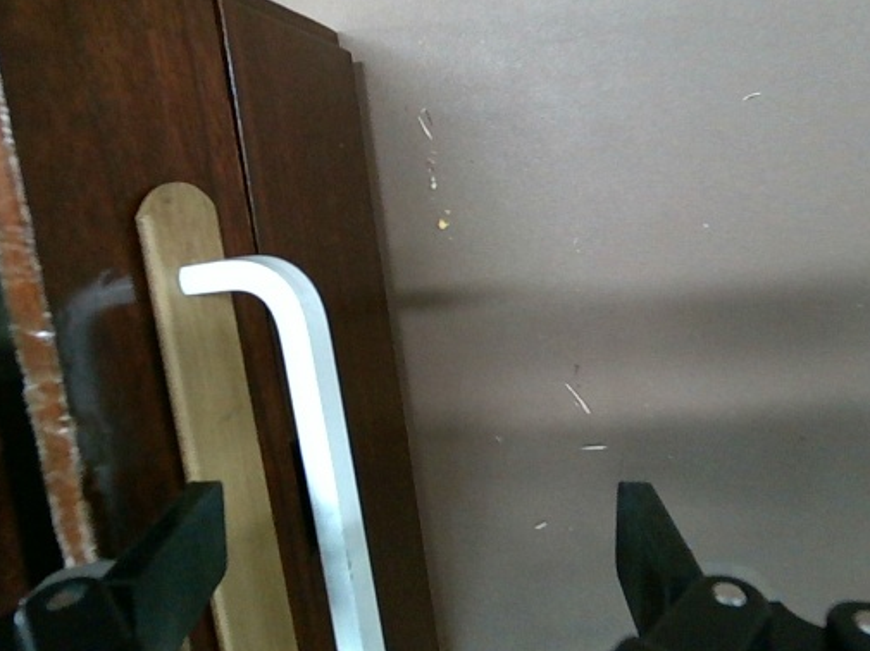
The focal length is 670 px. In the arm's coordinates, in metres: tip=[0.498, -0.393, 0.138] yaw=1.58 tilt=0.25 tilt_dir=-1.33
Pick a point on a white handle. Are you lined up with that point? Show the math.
White handle: pixel (314, 429)
Spot straight below the gripper: (517, 337)
Offset right in the image ≈ -0.024 m
Offset up in the image ≈ 0.019 m (as if seen from straight overhead; perspective puts the point's pixel below the landing spot)
Image right, in the arm's axes = (cos(yaw), sin(yaw)) = (cos(1.58), sin(1.58)) = (-0.009, 1.000)
Image up, in the arm's axes = (-sin(yaw), cos(yaw)) = (-1.000, -0.009)
Move = offset right · image right + offset up · image up = -0.024 · (-0.009, 1.000) + 0.019 · (-1.000, -0.009) = (-0.019, -0.024) m
Target = tip + move = (0.498, -0.393) + (-0.019, -0.024) = (0.479, -0.417) m
Length of the move = √((-0.019)² + (-0.024)²) = 0.031 m
Lined up (within 0.02 m)? 0.031 ≥ 0.02, so no
